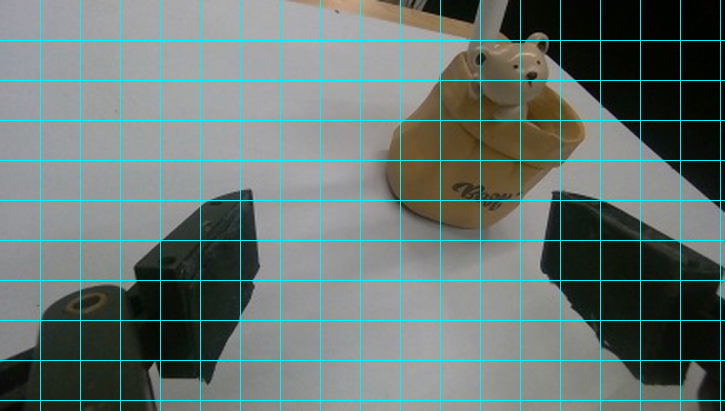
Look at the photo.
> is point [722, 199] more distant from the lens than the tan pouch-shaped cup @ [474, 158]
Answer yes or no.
Yes
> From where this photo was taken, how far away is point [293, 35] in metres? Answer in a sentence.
The distance from the camera to point [293, 35] comes out to 0.296 m.
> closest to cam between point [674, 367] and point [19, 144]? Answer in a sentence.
Comparing how far point [674, 367] and point [19, 144] are from the camera, the nearer is point [674, 367].
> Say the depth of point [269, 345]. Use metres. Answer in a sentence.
The camera is separated from point [269, 345] by 0.134 m.
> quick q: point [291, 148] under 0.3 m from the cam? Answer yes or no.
Yes
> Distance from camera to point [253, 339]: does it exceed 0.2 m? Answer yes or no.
No
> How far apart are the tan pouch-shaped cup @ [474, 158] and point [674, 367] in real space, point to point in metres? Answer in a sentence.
A straight line from the tan pouch-shaped cup @ [474, 158] to point [674, 367] would be 0.123 m long.
